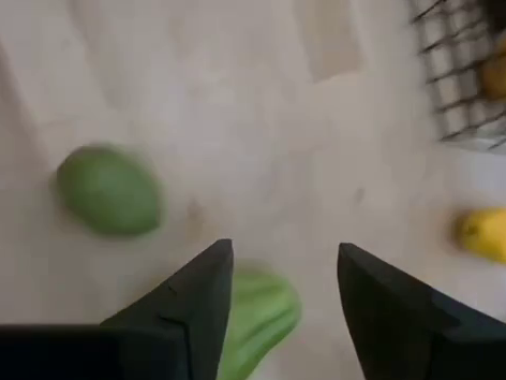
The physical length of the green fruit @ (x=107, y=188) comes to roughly 0.058 meters.
